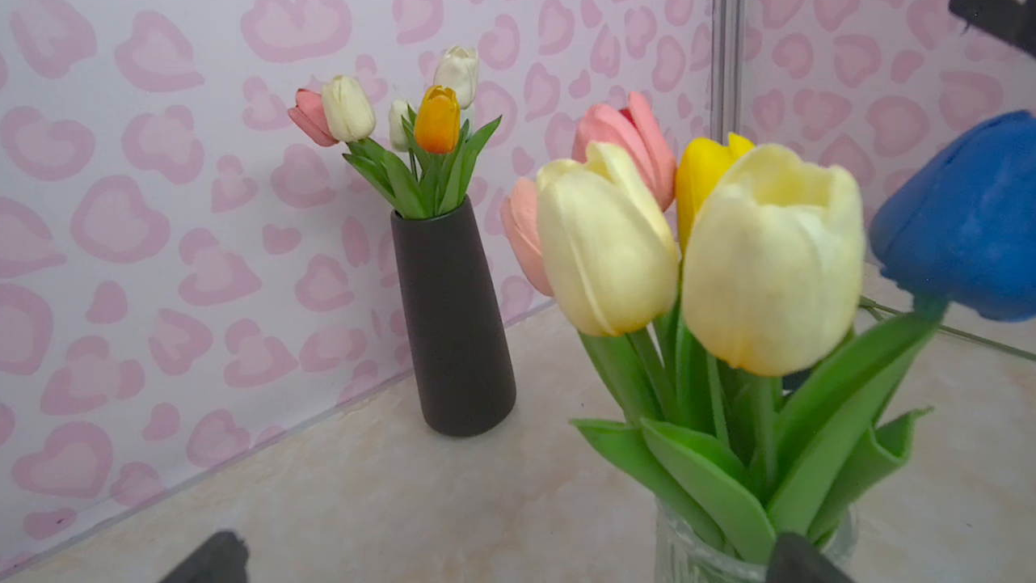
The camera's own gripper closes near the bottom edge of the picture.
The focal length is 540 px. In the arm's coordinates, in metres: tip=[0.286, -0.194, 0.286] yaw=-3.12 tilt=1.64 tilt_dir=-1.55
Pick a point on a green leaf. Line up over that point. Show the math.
Green leaf: pixel (609, 440)
Spot straight below the gripper: below the image
Error right in the image ≈ 0.028 m
Error up in the image ≈ 0.045 m
Image right, in the arm's axes = (cos(yaw), sin(yaw)) = (cos(-3.12), sin(-3.12)) = (-1.000, -0.022)
Image up, in the arm's axes = (-sin(yaw), cos(yaw)) = (0.022, -1.000)
Move = error right · image right + error up · image up = 0.028 · (-1.000, -0.022) + 0.045 · (0.022, -1.000) = (-0.027, -0.046) m
Goal = tip + move = (0.286, -0.194) + (-0.027, -0.046) = (0.259, -0.240) m
Distance to move = √((-0.027)² + (-0.046)²) = 0.053 m
Lined up before the move (within 0.02 m)? 0.053 ≥ 0.02, so no
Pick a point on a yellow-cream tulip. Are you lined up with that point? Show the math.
Yellow-cream tulip: pixel (706, 157)
Spot straight below the gripper: below the image
Error right in the image ≈ 0.074 m
Error up in the image ≈ 0.105 m
Image right, in the arm's axes = (cos(yaw), sin(yaw)) = (cos(-3.12), sin(-3.12)) = (-1.000, -0.022)
Image up, in the arm's axes = (-sin(yaw), cos(yaw)) = (0.022, -1.000)
Move = error right · image right + error up · image up = 0.074 · (-1.000, -0.022) + 0.105 · (0.022, -1.000) = (-0.072, -0.107) m
Goal = tip + move = (0.286, -0.194) + (-0.072, -0.107) = (0.214, -0.301) m
Distance to move = √((-0.072)² + (-0.107)²) = 0.129 m
Lined up (within 0.02 m)? 0.129 ≥ 0.02, so no
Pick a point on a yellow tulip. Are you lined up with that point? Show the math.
Yellow tulip: pixel (776, 244)
Spot straight below the gripper: below the image
Error right in the image ≈ 0.056 m
Error up in the image ≈ 0.021 m
Image right, in the arm's axes = (cos(yaw), sin(yaw)) = (cos(-3.12), sin(-3.12)) = (-1.000, -0.022)
Image up, in the arm's axes = (-sin(yaw), cos(yaw)) = (0.022, -1.000)
Move = error right · image right + error up · image up = 0.056 · (-1.000, -0.022) + 0.021 · (0.022, -1.000) = (-0.056, -0.022) m
Goal = tip + move = (0.286, -0.194) + (-0.056, -0.022) = (0.230, -0.216) m
Distance to move = √((-0.056)² + (-0.022)²) = 0.060 m
Lined up (within 0.02 m)? 0.060 ≥ 0.02, so no
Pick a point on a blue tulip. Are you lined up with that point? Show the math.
Blue tulip: pixel (986, 227)
Spot straight below the gripper: below the image
Error right in the image ≈ 0.112 m
Error up in the image ≈ 0.042 m
Image right, in the arm's axes = (cos(yaw), sin(yaw)) = (cos(-3.12), sin(-3.12)) = (-1.000, -0.022)
Image up, in the arm's axes = (-sin(yaw), cos(yaw)) = (0.022, -1.000)
Move = error right · image right + error up · image up = 0.112 · (-1.000, -0.022) + 0.042 · (0.022, -1.000) = (-0.111, -0.044) m
Goal = tip + move = (0.286, -0.194) + (-0.111, -0.044) = (0.175, -0.238) m
Distance to move = √((-0.111)² + (-0.044)²) = 0.119 m
Lined up (within 0.02 m)? 0.119 ≥ 0.02, so no
